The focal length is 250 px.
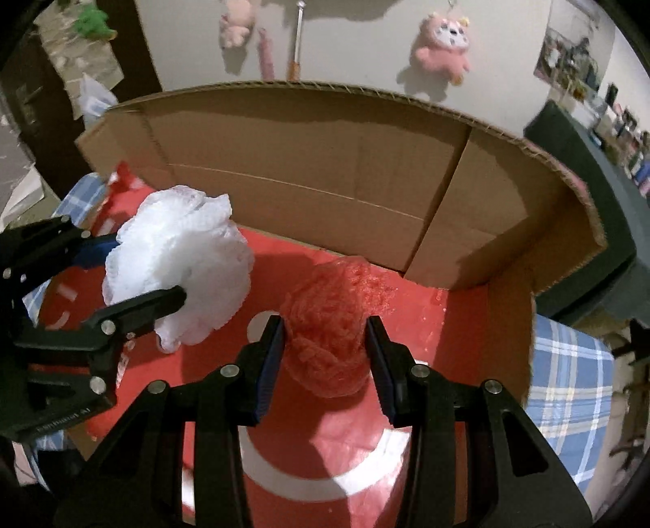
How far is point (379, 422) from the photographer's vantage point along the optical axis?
0.469ft

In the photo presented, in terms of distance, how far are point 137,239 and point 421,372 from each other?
142 millimetres

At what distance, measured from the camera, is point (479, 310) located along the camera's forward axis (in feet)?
0.509

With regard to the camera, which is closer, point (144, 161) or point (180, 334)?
point (180, 334)

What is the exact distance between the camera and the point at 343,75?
764 mm

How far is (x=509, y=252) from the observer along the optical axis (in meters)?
0.123

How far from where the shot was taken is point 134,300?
0.092m

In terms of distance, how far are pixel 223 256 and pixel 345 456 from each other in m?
0.151

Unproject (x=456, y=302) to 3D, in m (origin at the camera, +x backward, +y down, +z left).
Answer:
(-0.177, 0.034, -0.106)

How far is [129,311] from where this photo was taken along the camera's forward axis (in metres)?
0.087

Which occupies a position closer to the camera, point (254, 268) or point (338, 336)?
point (338, 336)

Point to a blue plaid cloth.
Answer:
(569,385)

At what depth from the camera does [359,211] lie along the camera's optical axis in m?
0.149

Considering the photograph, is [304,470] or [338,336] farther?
[304,470]

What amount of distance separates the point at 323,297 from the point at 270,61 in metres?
1.067

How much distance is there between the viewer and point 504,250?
0.407 ft

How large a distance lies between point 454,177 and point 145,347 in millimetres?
251

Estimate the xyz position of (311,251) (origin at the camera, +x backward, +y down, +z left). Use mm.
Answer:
(-205, -6, 9)

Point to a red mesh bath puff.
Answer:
[329,325]

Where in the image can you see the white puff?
[183,260]
